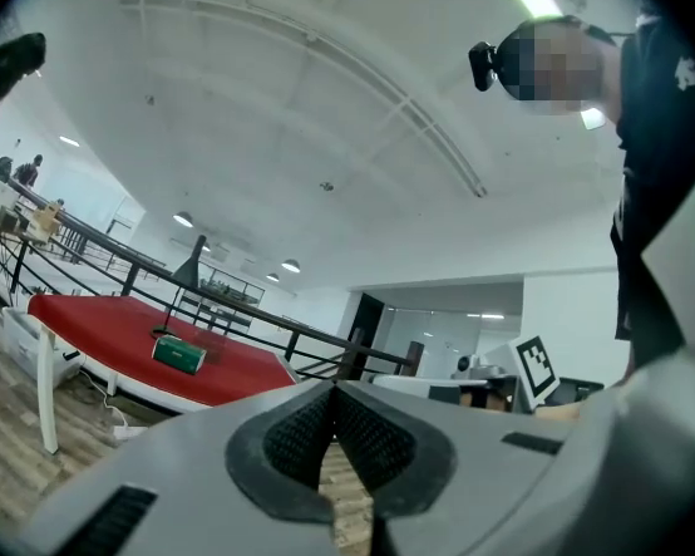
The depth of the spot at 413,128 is 74.0 inches.
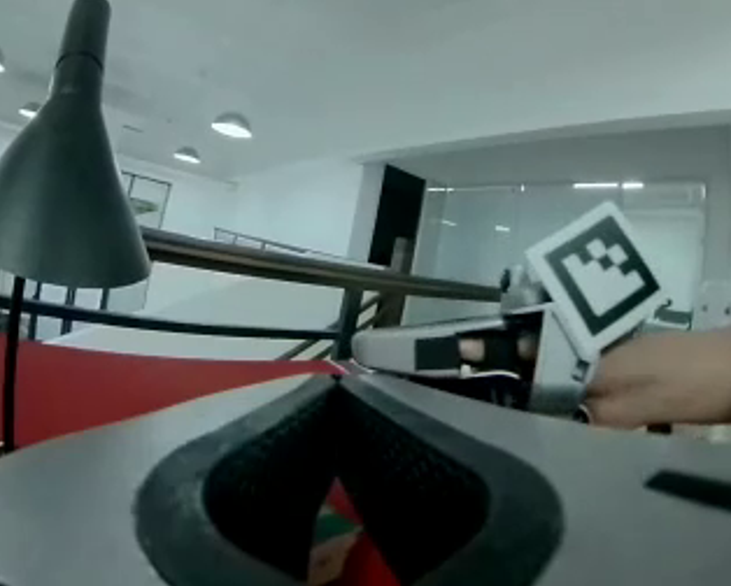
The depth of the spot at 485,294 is 62.9 inches.
